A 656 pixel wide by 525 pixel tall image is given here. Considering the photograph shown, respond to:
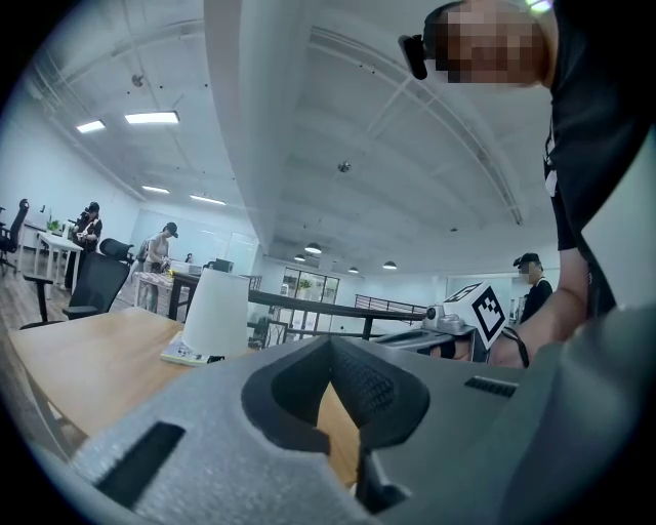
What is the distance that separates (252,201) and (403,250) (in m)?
5.316

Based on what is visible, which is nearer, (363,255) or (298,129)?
(298,129)

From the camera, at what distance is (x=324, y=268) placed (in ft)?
20.949

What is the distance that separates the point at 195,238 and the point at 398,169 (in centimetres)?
603.3

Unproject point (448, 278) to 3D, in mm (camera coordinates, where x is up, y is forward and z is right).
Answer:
(-697, 5283, 4777)

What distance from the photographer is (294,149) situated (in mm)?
2629

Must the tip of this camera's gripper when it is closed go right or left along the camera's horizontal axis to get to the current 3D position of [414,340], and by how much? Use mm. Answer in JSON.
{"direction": "right", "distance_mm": 95}

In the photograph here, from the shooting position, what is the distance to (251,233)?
5042mm

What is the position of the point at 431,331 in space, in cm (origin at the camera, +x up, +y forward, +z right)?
(-9.9, 18.3, 14.3)

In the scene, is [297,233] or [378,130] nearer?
[378,130]

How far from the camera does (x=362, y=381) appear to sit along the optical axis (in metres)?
0.070

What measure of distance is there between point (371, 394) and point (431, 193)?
166.31 inches

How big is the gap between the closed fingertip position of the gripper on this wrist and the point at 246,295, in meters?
0.328

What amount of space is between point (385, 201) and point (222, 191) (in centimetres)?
487.9

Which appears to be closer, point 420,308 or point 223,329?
point 223,329

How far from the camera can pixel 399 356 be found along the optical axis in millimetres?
68

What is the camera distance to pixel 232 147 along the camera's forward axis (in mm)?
1094

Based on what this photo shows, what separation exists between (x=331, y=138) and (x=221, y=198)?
13.752ft

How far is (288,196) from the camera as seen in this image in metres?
4.201

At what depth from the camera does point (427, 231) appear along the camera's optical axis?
183.65 inches

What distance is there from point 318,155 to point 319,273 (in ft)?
14.686

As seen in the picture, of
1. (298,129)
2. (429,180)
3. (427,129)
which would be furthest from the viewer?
(429,180)

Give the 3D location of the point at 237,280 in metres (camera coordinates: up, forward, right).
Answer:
(-0.048, 0.347, -0.226)

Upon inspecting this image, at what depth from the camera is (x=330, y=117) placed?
6.293 feet

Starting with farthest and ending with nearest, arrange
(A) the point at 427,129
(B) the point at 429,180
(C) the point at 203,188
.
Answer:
(C) the point at 203,188
(B) the point at 429,180
(A) the point at 427,129

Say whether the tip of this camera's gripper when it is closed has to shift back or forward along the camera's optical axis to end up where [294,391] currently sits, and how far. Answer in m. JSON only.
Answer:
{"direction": "back", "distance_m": 0.042}

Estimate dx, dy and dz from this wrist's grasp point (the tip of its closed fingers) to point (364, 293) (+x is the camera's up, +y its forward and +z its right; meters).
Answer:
(-1.310, 6.152, 1.463)
